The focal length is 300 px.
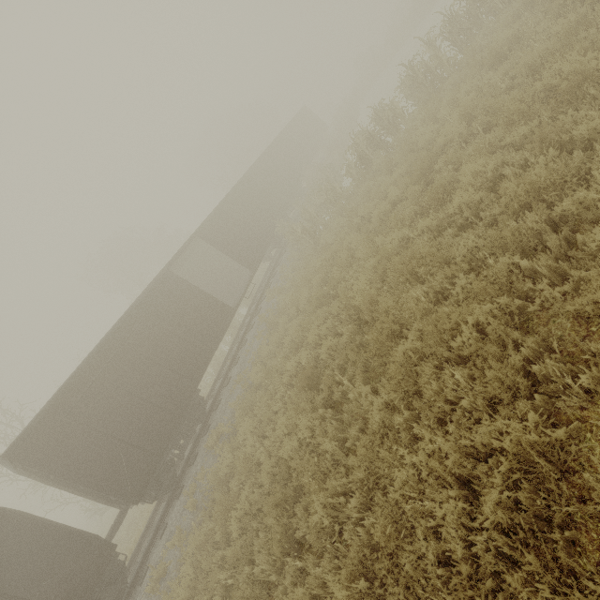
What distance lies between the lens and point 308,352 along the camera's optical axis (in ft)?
26.9

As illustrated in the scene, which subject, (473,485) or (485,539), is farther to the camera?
(473,485)

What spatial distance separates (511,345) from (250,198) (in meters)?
18.3

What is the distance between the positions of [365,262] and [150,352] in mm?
8360

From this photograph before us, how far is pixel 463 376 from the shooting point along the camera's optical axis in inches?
152

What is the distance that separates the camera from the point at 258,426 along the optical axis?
8.46m

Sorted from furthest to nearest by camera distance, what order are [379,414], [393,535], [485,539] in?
1. [379,414]
2. [393,535]
3. [485,539]

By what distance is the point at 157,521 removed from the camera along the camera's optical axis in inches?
370

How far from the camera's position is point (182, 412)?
1062 cm

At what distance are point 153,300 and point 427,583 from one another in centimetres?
1197

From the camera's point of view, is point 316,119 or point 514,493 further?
point 316,119

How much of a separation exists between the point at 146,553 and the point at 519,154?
13533 mm

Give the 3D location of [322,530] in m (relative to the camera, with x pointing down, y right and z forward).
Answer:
(3.27, 0.31, 4.27)

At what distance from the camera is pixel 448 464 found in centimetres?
310

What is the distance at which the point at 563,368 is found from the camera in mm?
2982

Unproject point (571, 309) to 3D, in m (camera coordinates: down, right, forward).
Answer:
(0.10, 2.71, 2.99)

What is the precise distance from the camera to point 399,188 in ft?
28.7

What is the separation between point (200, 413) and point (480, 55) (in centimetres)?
1501

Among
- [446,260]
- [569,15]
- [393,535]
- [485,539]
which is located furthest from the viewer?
[569,15]

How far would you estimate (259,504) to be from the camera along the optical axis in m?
6.18

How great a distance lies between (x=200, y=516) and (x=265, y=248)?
1277 centimetres

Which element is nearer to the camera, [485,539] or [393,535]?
[485,539]

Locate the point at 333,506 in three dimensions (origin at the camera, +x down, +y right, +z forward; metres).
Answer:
(3.01, 0.49, 4.38)
